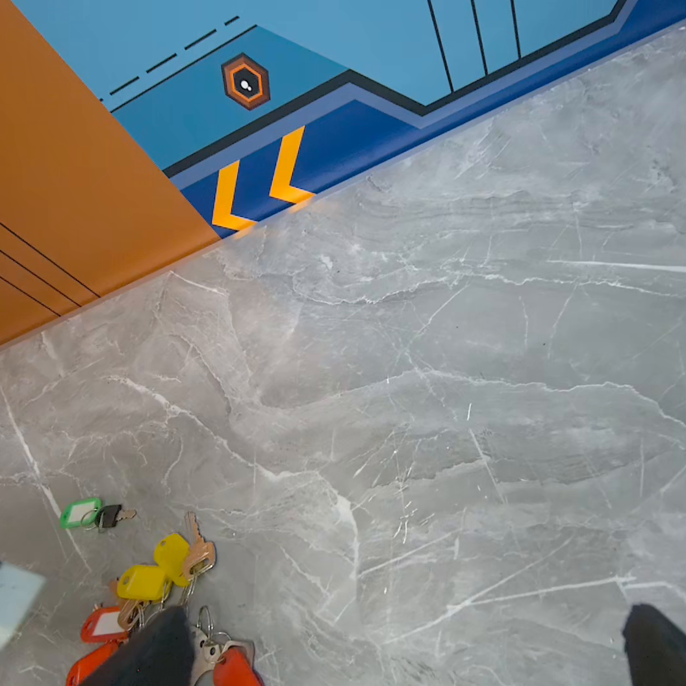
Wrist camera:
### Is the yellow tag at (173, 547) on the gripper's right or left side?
left

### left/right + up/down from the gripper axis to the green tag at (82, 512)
left 11.2 in / down 7.5 in

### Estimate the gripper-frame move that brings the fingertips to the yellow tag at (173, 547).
left 6.8 in / down 6.7 in / forward 7.1 in

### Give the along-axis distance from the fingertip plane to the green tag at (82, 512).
9.4 in

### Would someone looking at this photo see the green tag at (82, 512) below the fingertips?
no

